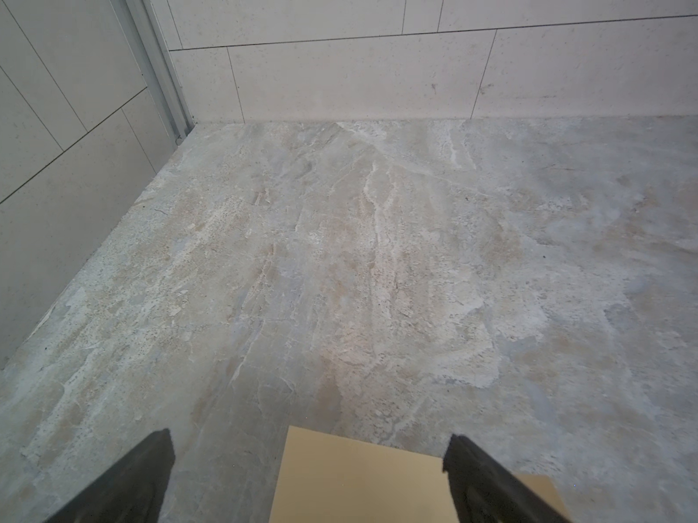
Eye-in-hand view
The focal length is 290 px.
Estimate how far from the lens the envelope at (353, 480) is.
13.9 centimetres

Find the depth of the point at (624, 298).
21.3 centimetres

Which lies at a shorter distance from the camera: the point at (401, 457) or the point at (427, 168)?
the point at (401, 457)

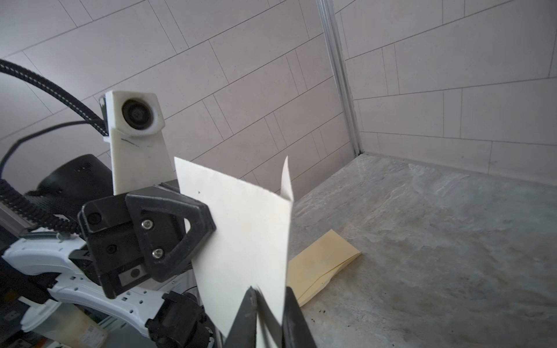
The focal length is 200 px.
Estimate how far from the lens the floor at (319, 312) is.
39.4 centimetres

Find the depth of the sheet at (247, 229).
8.9 centimetres

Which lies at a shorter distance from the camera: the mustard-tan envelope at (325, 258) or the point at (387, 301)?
the point at (387, 301)

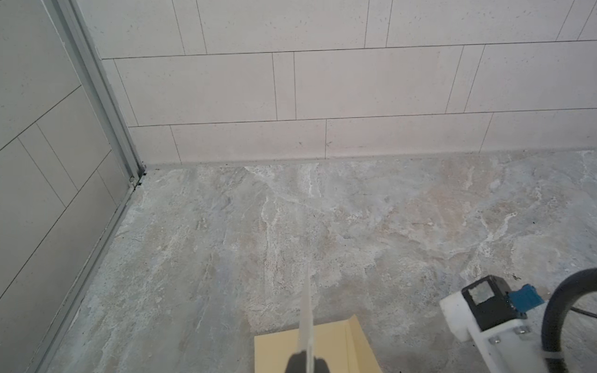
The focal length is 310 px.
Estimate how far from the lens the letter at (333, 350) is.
35.2 centimetres

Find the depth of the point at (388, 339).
37.1 centimetres

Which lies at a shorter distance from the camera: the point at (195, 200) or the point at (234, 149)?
the point at (195, 200)

